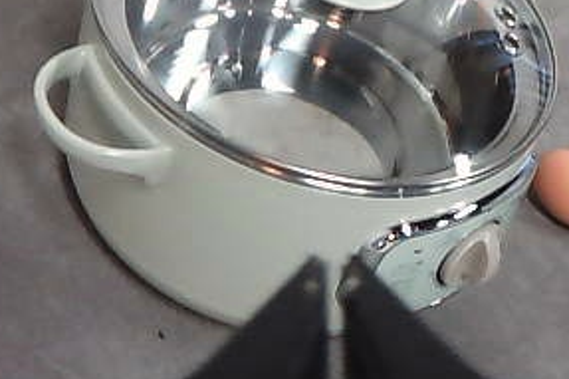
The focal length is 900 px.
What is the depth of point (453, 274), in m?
0.424
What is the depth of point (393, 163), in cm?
54.6
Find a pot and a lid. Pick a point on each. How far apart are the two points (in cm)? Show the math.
Pot: at (308, 74), depth: about 56.7 cm
Lid: at (312, 24), depth: about 54.5 cm
Difference across the image: about 3.0 cm
Depth difference = 56.7 - 54.5 = 2.2 cm
Total distance = sqrt(difference across the image^2 + depth difference^2) = sqrt(3.0^2 + 2.2^2) = 3.7 cm
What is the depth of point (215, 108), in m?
0.543
